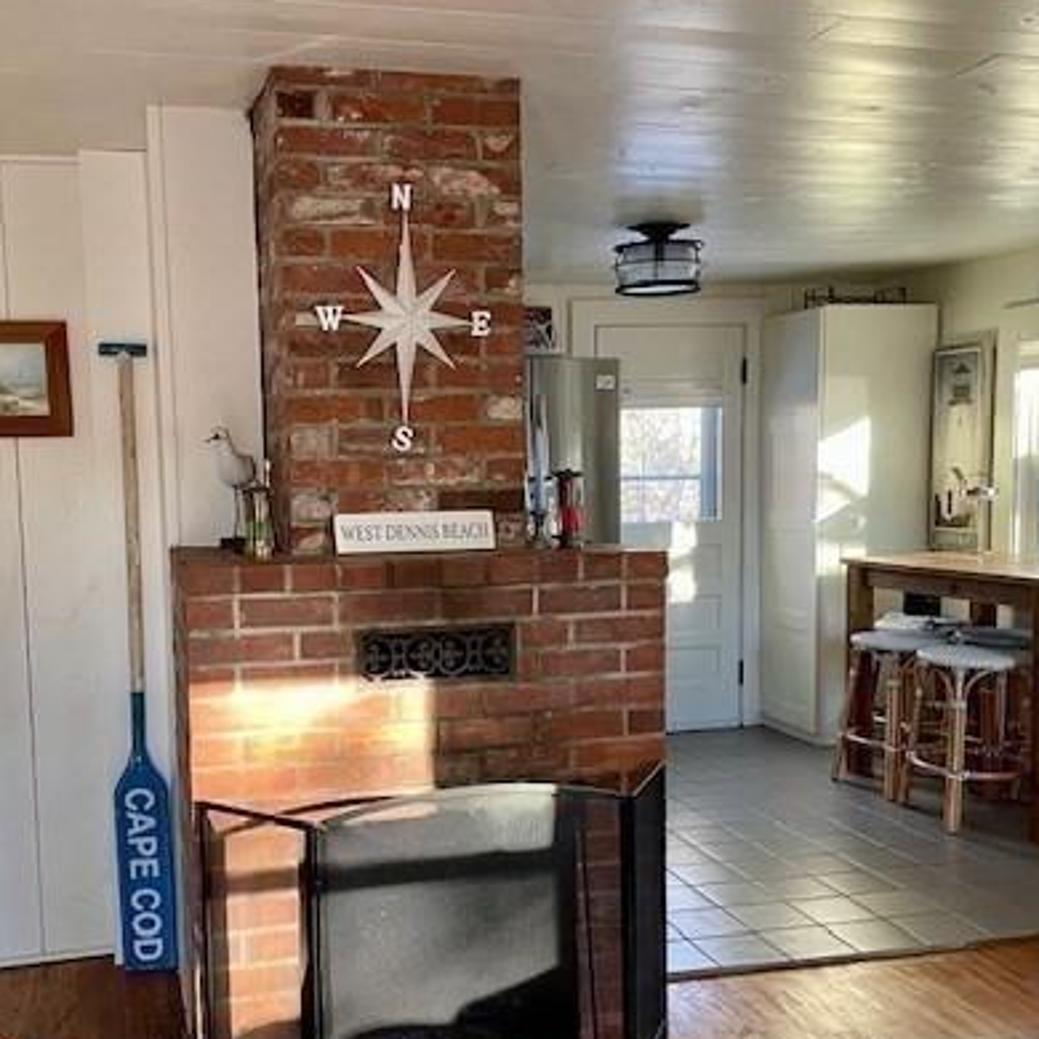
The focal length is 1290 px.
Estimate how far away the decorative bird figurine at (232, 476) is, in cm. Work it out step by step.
Endpoints: (220, 426), (250, 537)
Physical span ≈ 25.6 cm
Apparent span = √((250 - 220)² + (537 - 426)²) = 115 px
Distance from the camera = focal length · physical span / apparent span = 1290 · 25.6 / 115 = 287.2 cm
